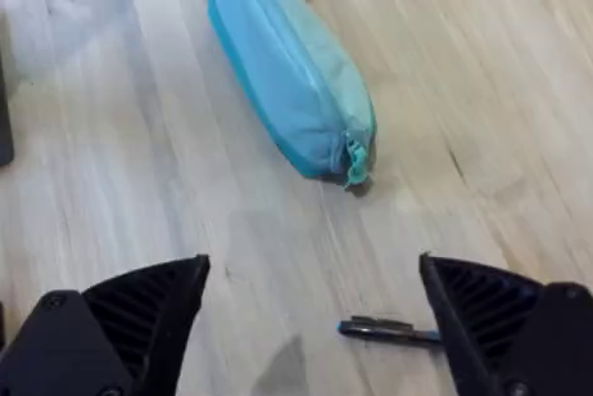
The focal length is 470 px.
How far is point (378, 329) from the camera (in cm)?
35.4
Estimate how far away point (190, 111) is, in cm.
44.3
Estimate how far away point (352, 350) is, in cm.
36.1
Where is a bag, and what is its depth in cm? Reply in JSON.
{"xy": [294, 84], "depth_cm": 34.5}
